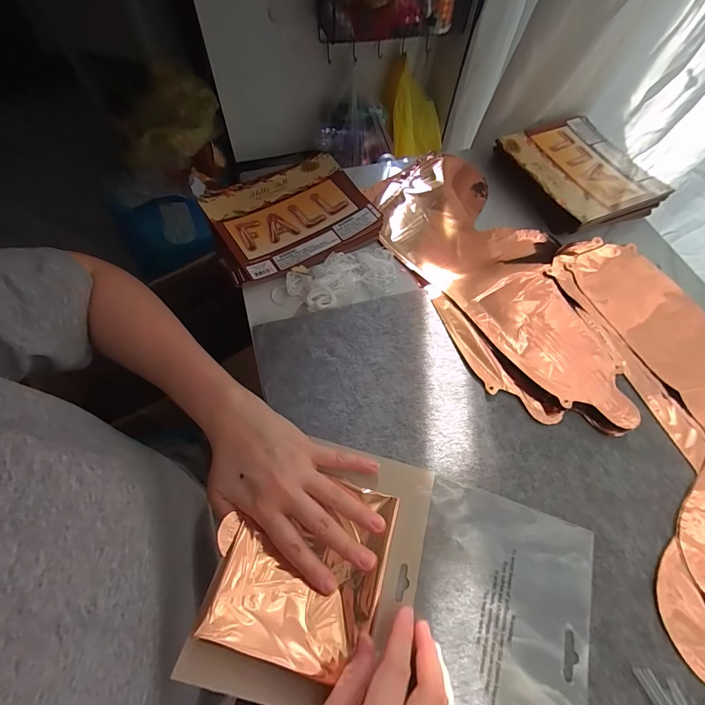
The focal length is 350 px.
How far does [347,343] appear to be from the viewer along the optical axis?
1.323 feet

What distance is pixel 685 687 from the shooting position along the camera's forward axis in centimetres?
27.5

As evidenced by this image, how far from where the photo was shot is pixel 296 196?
0.50 m

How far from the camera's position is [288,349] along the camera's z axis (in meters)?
0.40

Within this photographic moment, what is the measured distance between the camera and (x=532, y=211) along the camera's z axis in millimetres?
631

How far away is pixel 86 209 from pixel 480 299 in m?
1.65

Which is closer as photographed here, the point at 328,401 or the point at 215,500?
the point at 215,500

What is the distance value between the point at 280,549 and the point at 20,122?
1820mm

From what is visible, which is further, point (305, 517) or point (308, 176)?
point (308, 176)

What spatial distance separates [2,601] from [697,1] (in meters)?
0.87

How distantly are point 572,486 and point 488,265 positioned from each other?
0.28 m

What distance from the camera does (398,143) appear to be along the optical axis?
1020 mm

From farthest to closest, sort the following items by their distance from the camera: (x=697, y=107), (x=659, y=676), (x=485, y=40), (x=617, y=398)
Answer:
(x=485, y=40)
(x=697, y=107)
(x=617, y=398)
(x=659, y=676)

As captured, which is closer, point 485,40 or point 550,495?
point 550,495

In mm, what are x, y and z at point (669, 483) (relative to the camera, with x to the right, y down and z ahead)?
(315, 130, 347)

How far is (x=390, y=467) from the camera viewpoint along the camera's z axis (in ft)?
1.12

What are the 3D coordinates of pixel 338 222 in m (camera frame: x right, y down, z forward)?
(-0.019, -0.177, 0.476)

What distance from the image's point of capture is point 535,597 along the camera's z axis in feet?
0.97

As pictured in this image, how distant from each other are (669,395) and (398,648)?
0.39 meters

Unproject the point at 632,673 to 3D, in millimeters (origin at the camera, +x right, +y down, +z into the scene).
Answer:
(223, 256, 279)

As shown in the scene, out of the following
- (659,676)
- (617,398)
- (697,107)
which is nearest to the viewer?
(659,676)

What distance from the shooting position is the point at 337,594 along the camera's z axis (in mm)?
289

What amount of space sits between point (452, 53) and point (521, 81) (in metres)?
0.52
